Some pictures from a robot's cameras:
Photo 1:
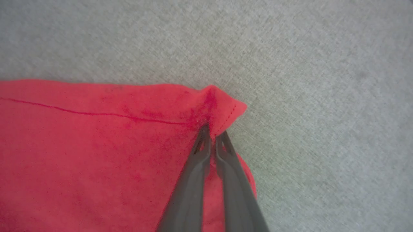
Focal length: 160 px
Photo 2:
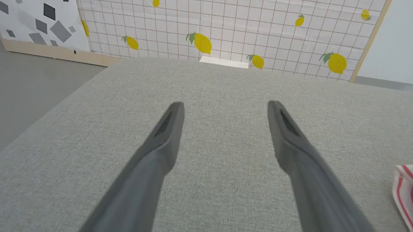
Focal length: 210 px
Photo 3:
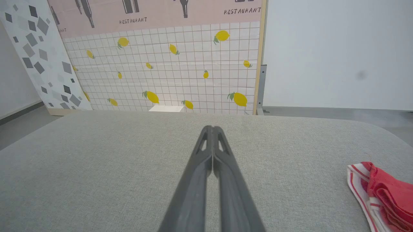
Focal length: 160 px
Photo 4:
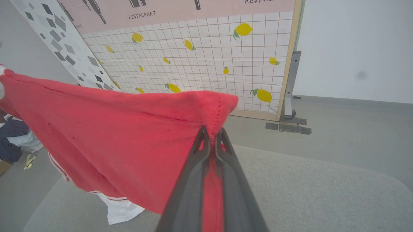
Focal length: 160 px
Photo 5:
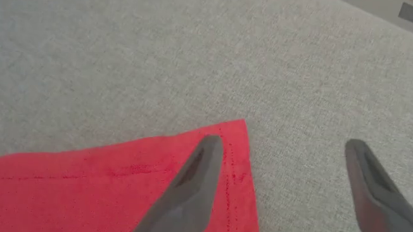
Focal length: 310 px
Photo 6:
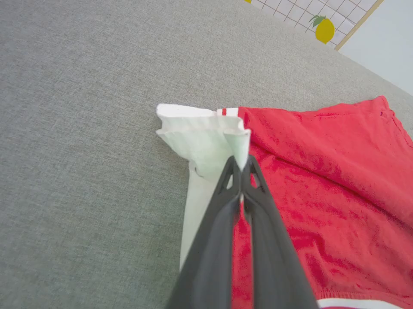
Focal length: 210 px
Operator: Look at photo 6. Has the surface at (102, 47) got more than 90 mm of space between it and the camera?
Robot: yes
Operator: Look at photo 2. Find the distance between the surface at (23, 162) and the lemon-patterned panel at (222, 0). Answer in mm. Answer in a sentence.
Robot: They're about 795 mm apart.
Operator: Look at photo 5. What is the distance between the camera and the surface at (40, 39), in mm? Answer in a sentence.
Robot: It's 254 mm away.
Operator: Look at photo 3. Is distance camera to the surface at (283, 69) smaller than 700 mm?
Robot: no
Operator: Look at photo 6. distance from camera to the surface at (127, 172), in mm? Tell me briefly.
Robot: 163 mm from the camera.
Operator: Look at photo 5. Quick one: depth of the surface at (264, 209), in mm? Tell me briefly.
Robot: About 190 mm from the camera.
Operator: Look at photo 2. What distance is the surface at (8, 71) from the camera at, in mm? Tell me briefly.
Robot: 1080 mm, roughly.
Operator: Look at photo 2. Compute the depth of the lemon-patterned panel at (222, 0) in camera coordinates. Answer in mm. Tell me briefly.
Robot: Maybe 796 mm.
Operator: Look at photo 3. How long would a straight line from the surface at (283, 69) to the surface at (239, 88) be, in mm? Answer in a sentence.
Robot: The distance is about 334 mm.
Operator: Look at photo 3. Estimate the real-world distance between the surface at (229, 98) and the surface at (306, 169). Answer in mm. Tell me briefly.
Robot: 735 mm or so.
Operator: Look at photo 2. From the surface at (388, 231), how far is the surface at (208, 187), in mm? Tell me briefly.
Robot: roughly 175 mm
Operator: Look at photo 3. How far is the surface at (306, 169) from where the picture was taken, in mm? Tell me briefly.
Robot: Close to 280 mm.
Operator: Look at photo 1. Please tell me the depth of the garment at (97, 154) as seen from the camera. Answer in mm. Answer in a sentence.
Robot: It's 99 mm away.
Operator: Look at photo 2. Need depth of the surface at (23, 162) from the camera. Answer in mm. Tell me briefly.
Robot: Roughly 252 mm.
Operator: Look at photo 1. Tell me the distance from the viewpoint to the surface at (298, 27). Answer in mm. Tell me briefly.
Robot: Estimated at 112 mm.
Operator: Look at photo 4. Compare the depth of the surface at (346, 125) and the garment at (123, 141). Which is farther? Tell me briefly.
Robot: The surface at (346, 125), by depth.
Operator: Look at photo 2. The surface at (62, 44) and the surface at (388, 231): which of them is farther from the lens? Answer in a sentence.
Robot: I think the surface at (62, 44).
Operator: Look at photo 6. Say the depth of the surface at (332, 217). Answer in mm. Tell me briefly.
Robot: About 180 mm from the camera.
